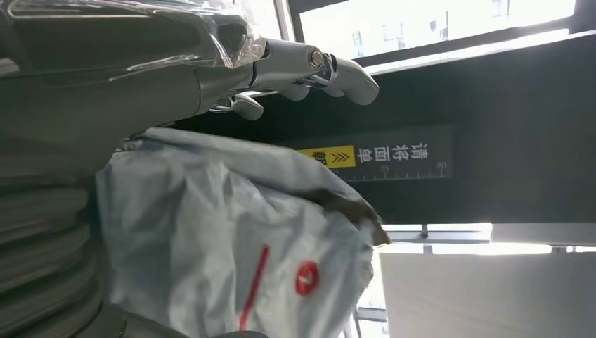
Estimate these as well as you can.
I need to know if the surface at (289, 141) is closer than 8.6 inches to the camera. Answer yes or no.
no
